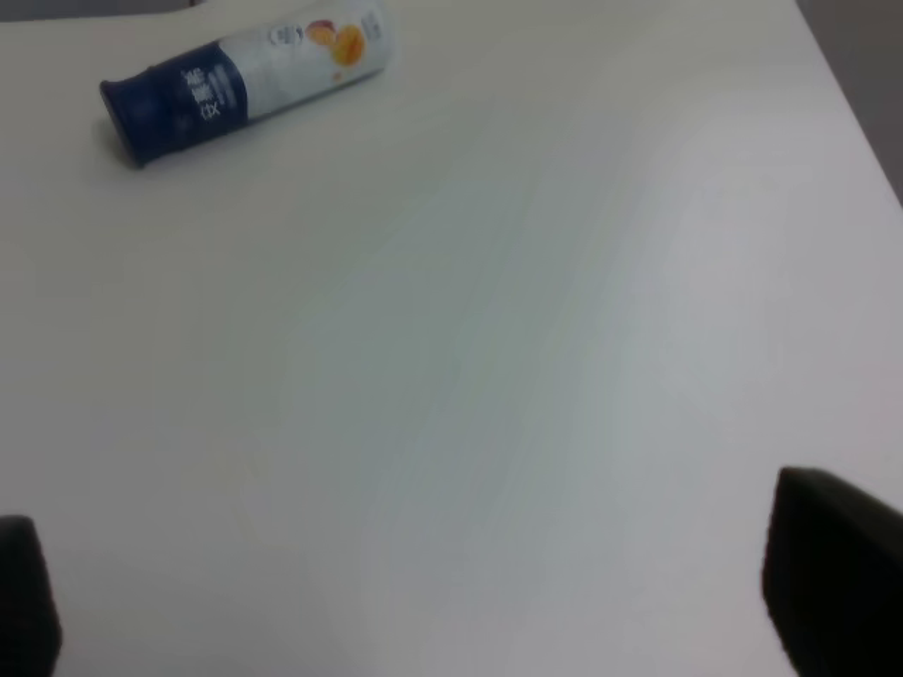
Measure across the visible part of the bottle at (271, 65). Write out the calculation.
Physical size ≈ 17.1 cm
Opposite edges: (116, 126), (386, 22)
Size in pixels = √((386 − 116)² + (126 − 22)²) = 289 px
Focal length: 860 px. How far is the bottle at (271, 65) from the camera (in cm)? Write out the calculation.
Distance = focal length × physical size ÷ size in pixels = 860 × 17.1 ÷ 289 = 50.9 cm
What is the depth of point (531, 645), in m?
0.36
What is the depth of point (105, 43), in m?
0.58
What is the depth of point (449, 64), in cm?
57.3
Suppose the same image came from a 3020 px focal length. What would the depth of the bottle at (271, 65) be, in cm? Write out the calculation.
Distance = focal length × physical size ÷ size in pixels = 3020 × 17.1 ÷ 289 = 178.7 cm
